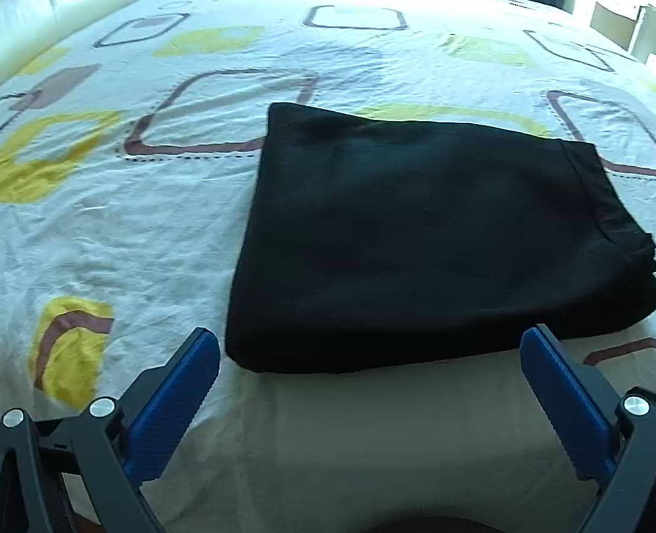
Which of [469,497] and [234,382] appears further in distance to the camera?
[234,382]

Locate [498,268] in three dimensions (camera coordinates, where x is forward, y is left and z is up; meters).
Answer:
(0.195, -0.097, -0.003)

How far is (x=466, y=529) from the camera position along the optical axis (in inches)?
5.52

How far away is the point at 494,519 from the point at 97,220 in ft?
1.176

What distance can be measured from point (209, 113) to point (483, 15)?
87.2cm

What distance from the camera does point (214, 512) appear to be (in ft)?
0.499

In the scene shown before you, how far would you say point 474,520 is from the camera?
0.483ft

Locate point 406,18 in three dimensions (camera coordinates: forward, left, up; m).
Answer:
(0.681, -0.165, 0.557)

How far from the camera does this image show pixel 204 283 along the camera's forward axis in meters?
0.237

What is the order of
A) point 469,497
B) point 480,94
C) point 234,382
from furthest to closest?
point 480,94, point 234,382, point 469,497

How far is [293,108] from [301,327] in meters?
0.204

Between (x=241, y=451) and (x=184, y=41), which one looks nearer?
(x=241, y=451)

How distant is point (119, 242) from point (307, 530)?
24.0cm

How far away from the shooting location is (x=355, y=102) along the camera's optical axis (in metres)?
0.395

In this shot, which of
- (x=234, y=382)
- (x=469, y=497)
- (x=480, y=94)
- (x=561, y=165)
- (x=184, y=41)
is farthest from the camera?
(x=184, y=41)

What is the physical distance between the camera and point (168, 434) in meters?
0.080

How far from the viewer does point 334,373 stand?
7.73 inches

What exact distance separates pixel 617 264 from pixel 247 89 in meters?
0.444

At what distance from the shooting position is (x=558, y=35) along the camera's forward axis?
749 millimetres

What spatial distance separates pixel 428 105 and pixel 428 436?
0.363 metres

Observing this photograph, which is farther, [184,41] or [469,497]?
[184,41]

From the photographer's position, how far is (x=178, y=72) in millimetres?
482

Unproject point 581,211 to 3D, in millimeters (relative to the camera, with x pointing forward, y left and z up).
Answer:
(221, -184, 36)
